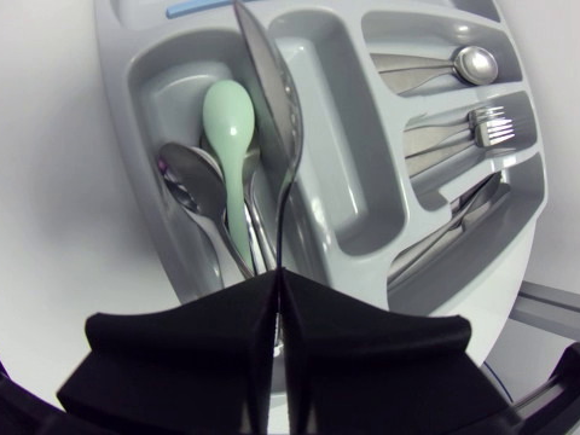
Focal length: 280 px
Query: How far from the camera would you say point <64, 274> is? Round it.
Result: Estimated at 11 cm.
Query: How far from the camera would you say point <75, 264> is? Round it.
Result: Estimated at 12 cm.
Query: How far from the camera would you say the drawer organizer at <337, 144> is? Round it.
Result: Estimated at 15 cm.
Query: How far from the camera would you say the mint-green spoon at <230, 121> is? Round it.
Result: Estimated at 12 cm.
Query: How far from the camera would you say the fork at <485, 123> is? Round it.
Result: Estimated at 21 cm.
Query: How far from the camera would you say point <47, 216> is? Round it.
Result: Estimated at 11 cm.
